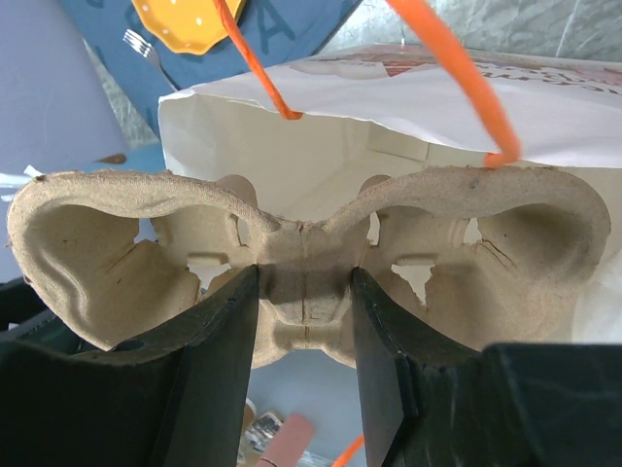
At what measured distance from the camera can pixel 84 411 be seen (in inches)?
1.67

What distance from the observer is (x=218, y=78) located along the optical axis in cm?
49.0

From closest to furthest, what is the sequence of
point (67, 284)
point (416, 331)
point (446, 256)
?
point (416, 331) → point (67, 284) → point (446, 256)

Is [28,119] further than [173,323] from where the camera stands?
Yes

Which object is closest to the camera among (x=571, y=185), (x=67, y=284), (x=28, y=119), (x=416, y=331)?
(x=416, y=331)

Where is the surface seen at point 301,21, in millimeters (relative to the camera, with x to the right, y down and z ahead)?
(-18, -222, 402)

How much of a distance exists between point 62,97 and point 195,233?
23.83 inches

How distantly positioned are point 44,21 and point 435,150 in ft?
2.053

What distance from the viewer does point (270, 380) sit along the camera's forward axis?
2.512 feet

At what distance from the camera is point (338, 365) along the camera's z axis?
2.074ft

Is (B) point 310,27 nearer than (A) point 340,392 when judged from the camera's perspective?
Yes

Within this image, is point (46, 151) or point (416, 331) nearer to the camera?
point (416, 331)

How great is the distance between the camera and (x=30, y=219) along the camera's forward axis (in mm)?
122

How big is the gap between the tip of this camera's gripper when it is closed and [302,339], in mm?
25

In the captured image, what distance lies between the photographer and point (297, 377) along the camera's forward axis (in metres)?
0.710

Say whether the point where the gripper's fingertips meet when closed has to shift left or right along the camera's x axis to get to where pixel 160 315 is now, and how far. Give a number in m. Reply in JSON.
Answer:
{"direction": "left", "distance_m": 0.066}

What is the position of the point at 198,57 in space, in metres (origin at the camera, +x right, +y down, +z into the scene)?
(-0.154, -0.224, 0.489)

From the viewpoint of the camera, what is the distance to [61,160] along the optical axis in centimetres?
60.3

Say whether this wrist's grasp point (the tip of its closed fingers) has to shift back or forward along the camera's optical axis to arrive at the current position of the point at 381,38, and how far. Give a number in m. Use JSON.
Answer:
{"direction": "forward", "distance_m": 0.224}

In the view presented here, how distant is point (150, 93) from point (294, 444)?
677 mm

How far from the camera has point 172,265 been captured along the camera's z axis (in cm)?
17.7

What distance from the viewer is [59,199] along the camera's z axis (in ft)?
0.395

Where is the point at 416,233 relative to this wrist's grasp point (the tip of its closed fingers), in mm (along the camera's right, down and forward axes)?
(45, -17, 5)

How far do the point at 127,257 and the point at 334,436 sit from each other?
70.9cm

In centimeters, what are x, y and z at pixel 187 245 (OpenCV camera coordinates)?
(-5.9, 0.6, 17.0)

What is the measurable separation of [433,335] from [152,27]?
54.5 centimetres

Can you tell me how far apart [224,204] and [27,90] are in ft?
2.088
